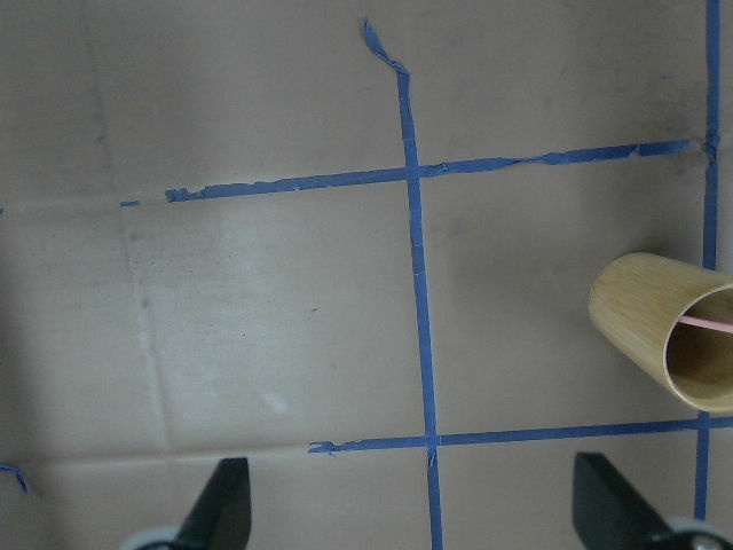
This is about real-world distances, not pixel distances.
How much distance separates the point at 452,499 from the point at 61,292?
0.40 metres

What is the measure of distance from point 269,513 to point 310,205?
29.6cm

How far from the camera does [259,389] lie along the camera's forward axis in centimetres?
48.0

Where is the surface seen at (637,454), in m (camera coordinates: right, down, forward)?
(0.237, 0.164, 0.473)

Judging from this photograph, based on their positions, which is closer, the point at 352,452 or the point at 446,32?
the point at 446,32

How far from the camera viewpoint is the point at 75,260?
0.47 meters

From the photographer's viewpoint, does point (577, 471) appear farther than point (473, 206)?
No

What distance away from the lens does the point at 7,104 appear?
1.456 feet

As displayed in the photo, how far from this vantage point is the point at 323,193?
1.458ft

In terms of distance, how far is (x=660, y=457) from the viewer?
0.47 metres

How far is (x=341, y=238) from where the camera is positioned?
1.479ft

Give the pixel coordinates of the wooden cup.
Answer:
(670, 345)

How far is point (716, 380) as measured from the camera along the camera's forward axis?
35.5cm

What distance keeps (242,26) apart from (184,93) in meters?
0.07

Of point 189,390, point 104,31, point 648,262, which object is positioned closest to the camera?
point 648,262

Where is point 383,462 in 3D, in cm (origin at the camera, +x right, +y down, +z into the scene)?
(0.9, 17.6, 48.8)

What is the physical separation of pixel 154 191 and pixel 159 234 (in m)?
0.04

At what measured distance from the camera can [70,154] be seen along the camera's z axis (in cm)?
44.9
